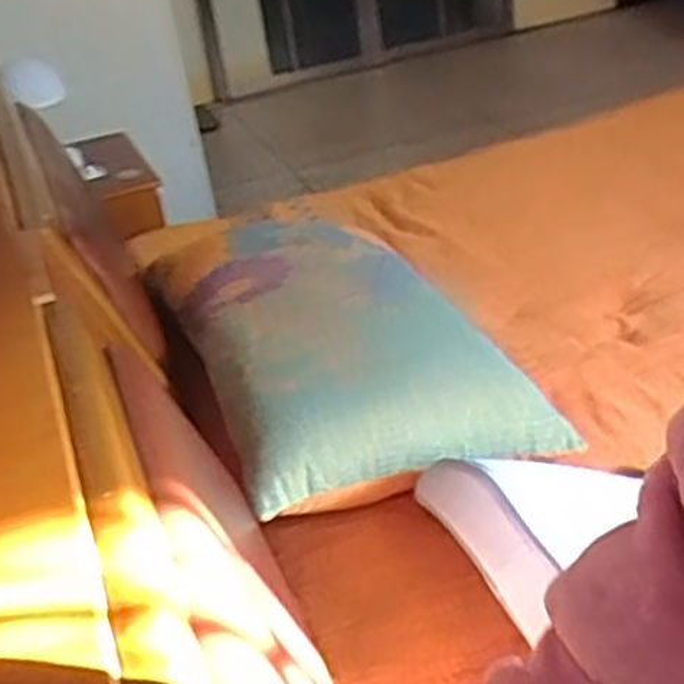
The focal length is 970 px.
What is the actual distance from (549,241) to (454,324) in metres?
0.51

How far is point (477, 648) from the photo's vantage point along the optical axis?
907mm

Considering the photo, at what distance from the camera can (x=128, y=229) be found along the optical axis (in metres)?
1.88

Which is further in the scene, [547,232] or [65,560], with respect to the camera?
[547,232]

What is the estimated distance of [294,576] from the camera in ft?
3.35

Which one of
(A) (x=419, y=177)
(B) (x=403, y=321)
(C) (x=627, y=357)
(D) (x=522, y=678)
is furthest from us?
(A) (x=419, y=177)

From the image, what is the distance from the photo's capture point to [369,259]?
1.35m

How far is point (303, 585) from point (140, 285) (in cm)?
63.6

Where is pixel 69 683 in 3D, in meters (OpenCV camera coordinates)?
(-0.148, 0.186, 0.527)

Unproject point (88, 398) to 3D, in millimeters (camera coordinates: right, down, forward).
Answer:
(-211, 47, 811)

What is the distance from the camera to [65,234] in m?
1.17

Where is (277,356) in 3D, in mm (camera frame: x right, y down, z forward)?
(-75, 17, 1134)

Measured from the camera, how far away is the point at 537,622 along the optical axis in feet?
2.65

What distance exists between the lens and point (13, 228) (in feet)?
3.47

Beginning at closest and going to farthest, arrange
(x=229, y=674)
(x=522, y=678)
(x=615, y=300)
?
1. (x=522, y=678)
2. (x=229, y=674)
3. (x=615, y=300)

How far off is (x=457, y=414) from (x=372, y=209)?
0.78 meters

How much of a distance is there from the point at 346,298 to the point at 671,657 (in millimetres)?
969

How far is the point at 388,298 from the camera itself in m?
1.26

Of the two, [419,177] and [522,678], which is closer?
[522,678]

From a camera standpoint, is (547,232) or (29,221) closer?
(29,221)

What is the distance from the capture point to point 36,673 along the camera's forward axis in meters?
0.54

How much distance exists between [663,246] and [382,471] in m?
0.72

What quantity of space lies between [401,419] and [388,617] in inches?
8.18
